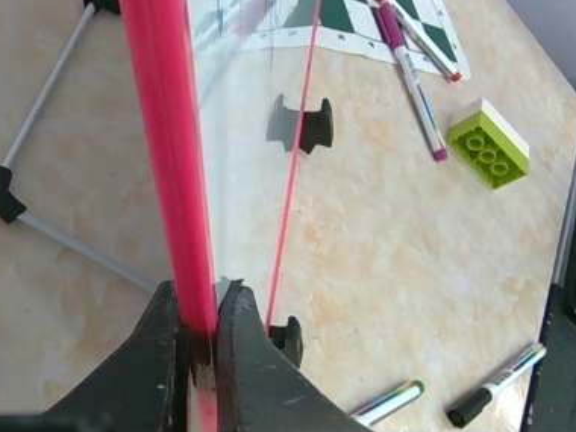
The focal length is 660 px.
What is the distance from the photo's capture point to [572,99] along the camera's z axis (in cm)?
80.1

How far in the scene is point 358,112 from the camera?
48.8cm

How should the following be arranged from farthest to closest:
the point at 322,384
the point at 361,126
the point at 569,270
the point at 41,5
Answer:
the point at 569,270 → the point at 361,126 → the point at 322,384 → the point at 41,5

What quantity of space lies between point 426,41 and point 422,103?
7.9cm

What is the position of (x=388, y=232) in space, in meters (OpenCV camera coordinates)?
(0.066, 0.011, 0.457)

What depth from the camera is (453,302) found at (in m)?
0.478

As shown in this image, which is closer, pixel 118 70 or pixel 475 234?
pixel 118 70

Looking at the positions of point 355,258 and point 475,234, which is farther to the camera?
point 475,234

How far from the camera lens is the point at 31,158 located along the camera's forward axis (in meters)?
0.289

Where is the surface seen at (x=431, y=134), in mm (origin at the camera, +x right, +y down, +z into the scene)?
(111, -65, 538)

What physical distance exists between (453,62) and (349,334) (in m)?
0.336

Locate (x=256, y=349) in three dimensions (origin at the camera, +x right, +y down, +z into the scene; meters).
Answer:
(-0.005, 0.020, 0.098)

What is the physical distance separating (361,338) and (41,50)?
24.2 cm

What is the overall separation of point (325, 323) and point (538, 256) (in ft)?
0.931

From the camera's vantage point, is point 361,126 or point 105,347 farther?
point 361,126

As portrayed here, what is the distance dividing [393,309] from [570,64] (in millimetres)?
583

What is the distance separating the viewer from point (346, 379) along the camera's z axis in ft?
1.232

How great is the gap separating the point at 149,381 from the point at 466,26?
65.4 centimetres

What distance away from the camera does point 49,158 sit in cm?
29.6

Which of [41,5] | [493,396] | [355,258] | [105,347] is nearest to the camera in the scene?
[105,347]

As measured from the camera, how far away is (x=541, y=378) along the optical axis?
513 millimetres

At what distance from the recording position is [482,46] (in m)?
0.685

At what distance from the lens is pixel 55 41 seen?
1.062ft
